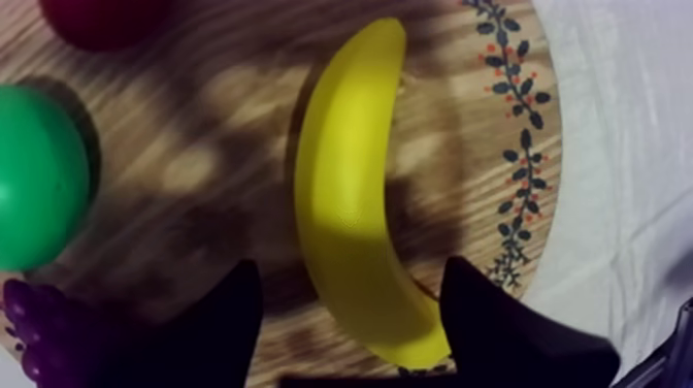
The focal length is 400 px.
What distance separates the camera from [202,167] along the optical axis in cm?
16.0

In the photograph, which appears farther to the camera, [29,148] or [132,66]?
[132,66]

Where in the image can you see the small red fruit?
(102, 15)

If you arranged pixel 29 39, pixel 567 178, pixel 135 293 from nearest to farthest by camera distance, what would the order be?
pixel 29 39
pixel 135 293
pixel 567 178

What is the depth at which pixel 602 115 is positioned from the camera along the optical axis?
190 mm

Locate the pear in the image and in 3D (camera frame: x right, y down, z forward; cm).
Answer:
(37,175), at (-9.9, -0.7, 9.9)

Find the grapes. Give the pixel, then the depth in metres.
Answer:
(32, 319), 0.127 metres

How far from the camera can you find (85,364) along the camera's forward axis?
0.133 metres

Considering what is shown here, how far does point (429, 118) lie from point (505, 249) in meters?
0.077

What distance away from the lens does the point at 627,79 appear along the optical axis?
0.613 ft

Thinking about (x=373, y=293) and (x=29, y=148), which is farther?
(x=373, y=293)

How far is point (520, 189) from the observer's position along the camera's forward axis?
179 mm

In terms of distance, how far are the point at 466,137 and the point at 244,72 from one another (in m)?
0.098

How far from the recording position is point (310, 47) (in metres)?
0.150

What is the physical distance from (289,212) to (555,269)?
159 mm

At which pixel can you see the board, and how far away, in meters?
[455, 112], 0.166 meters

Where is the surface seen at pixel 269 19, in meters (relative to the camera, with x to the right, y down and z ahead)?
(-0.030, -0.070, 0.144)

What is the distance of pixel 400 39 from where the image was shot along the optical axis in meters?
0.139

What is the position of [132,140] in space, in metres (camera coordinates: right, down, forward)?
(-0.090, -0.024, 0.150)

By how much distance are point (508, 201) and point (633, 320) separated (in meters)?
0.189

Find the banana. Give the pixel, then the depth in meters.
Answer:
(349, 196), 0.139 meters

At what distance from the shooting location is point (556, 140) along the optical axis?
17.3cm
